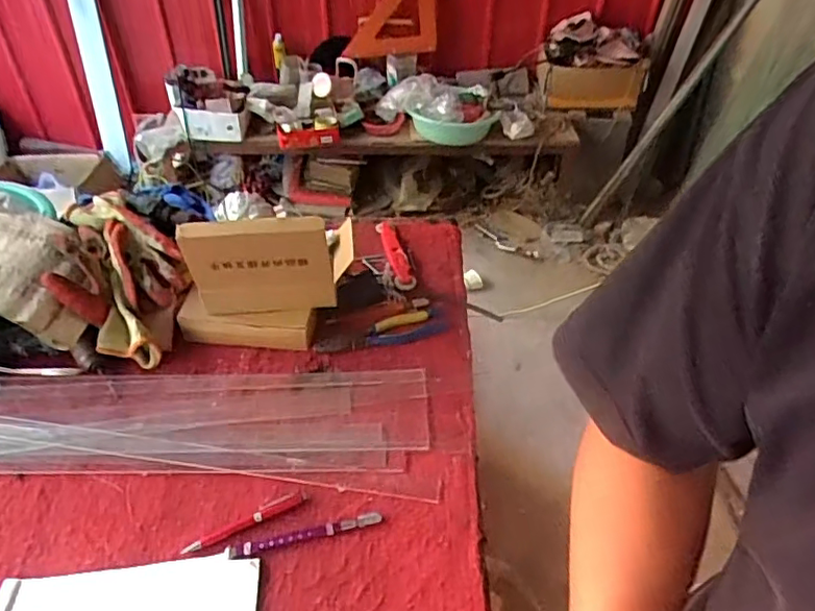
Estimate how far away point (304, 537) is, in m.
0.66
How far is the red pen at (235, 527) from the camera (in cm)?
67.6
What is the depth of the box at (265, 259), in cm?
81.1
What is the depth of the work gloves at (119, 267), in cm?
89.3
